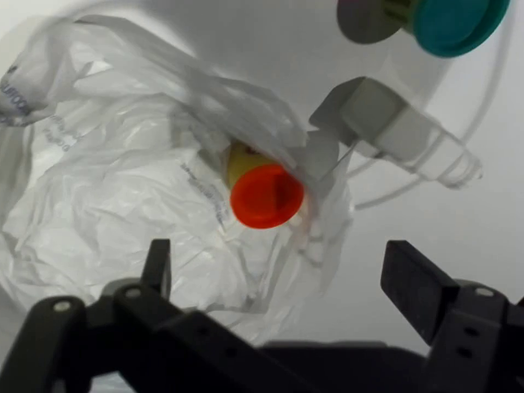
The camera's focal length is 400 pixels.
Estimate the orange cup's real width, not how big it looks in the image.
Answer:
About 5.5 cm
Tell me: the white bottle or the bag, which is nearer the camera?
Answer:
The white bottle
